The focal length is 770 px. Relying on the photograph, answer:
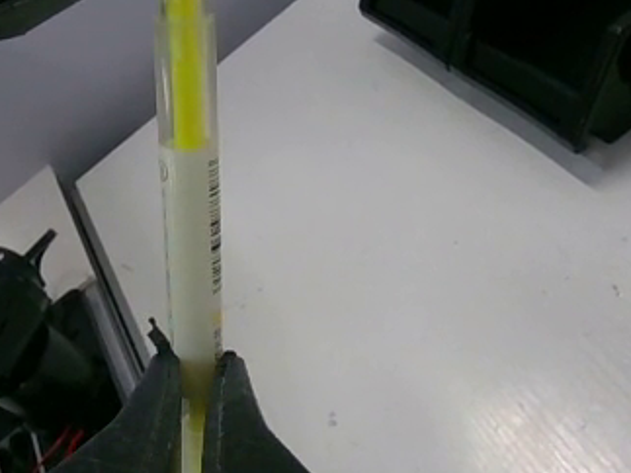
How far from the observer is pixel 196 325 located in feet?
0.442

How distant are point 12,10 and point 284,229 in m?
0.394

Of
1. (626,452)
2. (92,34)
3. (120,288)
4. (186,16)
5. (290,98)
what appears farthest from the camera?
(92,34)

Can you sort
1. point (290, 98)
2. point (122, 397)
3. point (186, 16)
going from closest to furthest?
point (186, 16) → point (122, 397) → point (290, 98)

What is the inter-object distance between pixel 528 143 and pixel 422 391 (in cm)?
17.1

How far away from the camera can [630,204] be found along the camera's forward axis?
0.424 metres

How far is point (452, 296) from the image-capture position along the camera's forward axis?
438 mm

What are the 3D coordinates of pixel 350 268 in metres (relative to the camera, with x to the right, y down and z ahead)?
(0.021, 0.021, 0.485)

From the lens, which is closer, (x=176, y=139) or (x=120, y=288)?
(x=176, y=139)

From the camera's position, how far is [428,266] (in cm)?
45.8

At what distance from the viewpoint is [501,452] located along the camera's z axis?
37.0 cm

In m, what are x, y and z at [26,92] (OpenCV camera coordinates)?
(-0.264, -0.132, 0.682)

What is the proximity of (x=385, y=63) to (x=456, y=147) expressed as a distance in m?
0.119

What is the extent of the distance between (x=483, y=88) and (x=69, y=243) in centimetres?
35.4

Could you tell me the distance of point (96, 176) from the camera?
693 millimetres

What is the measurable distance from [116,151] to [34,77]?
0.099 metres

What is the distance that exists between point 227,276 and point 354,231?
96mm

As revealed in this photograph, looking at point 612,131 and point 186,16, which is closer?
point 186,16

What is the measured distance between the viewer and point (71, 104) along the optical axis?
70.7 centimetres

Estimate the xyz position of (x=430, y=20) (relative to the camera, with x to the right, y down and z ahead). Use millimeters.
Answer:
(75, -143, 528)

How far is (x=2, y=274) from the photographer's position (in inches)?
16.75

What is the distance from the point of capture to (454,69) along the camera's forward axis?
1.666 feet

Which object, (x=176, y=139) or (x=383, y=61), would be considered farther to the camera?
(x=383, y=61)
